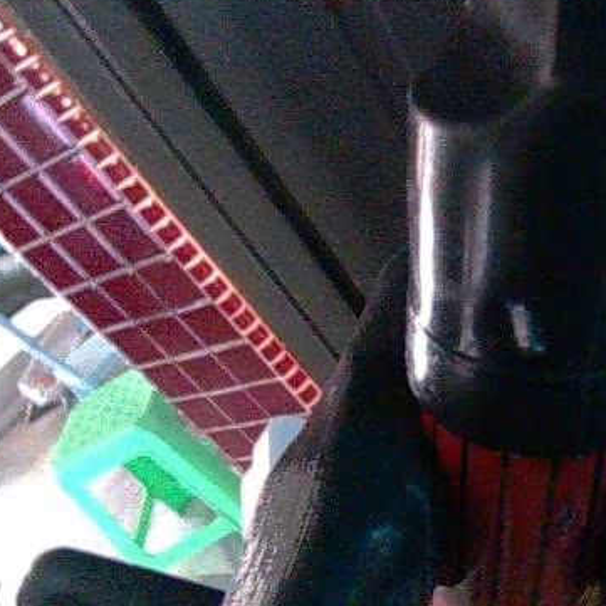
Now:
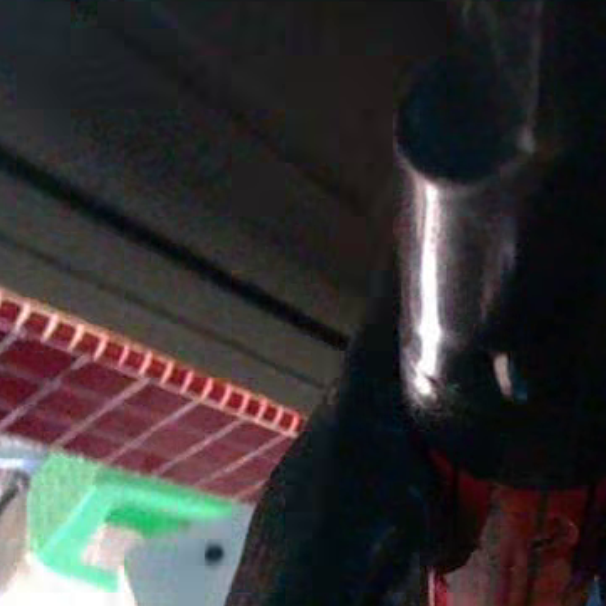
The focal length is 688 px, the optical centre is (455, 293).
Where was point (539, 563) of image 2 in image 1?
on the gripper
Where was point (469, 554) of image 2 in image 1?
on the gripper
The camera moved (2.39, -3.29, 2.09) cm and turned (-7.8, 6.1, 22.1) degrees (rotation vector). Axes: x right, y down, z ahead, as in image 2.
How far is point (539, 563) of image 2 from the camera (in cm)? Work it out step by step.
In image 1: it moves with the camera, so can't triangulate
Depth: about 7.1 cm
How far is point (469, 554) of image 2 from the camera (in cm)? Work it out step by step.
In image 1: it moves with the camera, so can't triangulate
Depth: about 7.2 cm
